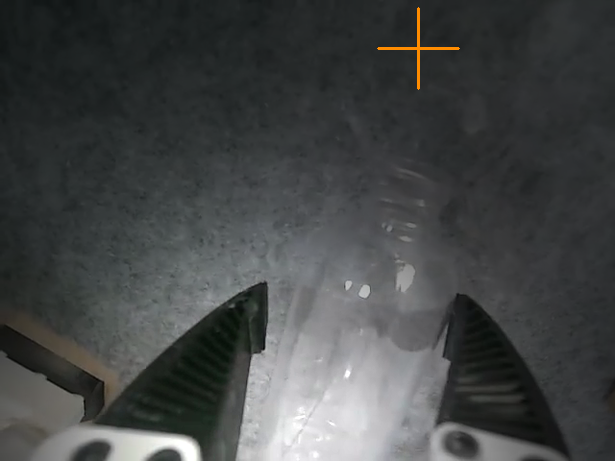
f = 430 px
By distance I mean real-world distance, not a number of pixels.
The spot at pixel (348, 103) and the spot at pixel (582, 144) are 67 mm apart.
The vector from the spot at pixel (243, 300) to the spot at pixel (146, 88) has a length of 63 mm.
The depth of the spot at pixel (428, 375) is 161 mm.
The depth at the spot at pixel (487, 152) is 122 mm.
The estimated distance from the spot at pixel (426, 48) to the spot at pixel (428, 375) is 112 mm.
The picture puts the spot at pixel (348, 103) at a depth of 117 mm.
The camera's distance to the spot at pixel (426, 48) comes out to 111 mm.
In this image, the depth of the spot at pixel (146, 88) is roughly 116 mm.
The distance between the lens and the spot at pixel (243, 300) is 119 mm.
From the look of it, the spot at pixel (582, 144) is 121 mm from the camera.
